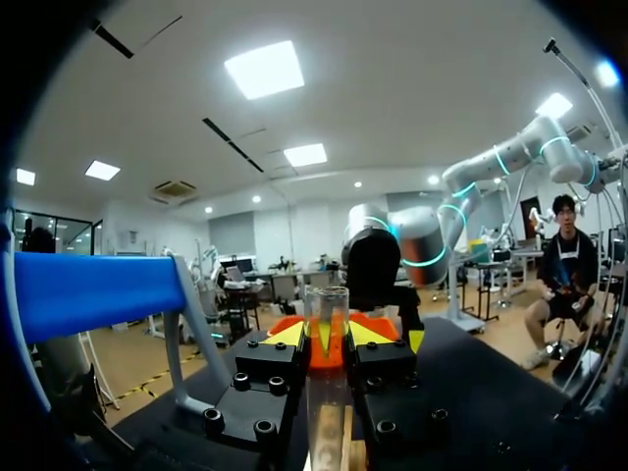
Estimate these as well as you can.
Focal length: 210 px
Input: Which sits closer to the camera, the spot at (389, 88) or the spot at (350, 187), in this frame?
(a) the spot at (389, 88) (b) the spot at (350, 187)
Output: a
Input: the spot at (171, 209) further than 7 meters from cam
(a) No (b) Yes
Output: a
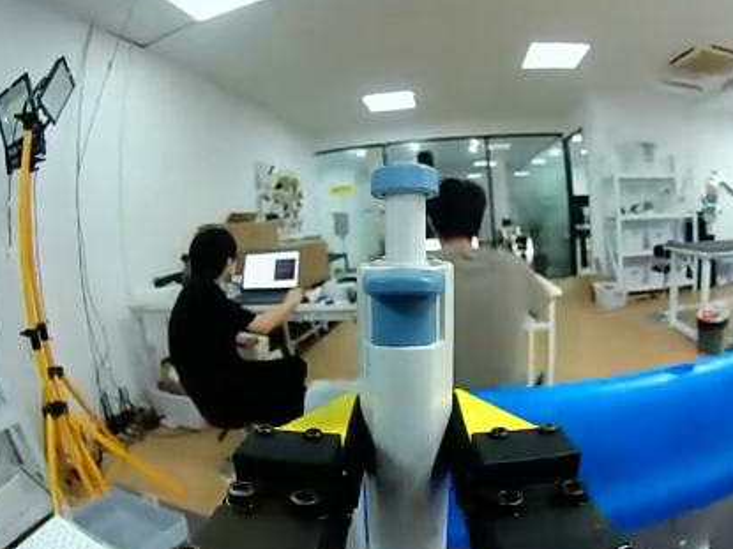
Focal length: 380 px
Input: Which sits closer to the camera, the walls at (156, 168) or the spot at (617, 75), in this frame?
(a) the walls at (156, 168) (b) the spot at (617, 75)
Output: a
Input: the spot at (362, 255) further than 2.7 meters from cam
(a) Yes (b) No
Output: a
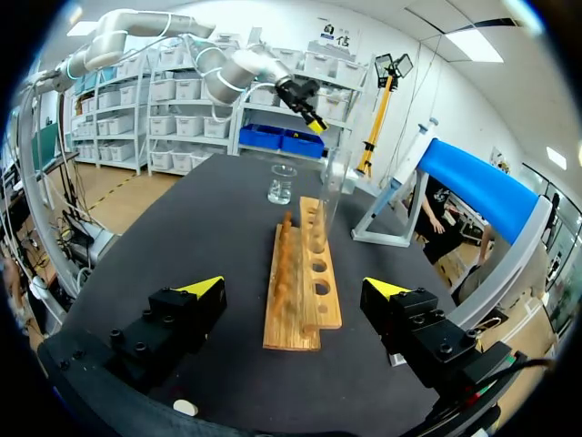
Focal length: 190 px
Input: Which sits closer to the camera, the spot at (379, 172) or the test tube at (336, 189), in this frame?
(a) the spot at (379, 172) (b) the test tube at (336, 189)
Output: b
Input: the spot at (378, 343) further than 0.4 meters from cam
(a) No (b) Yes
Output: a
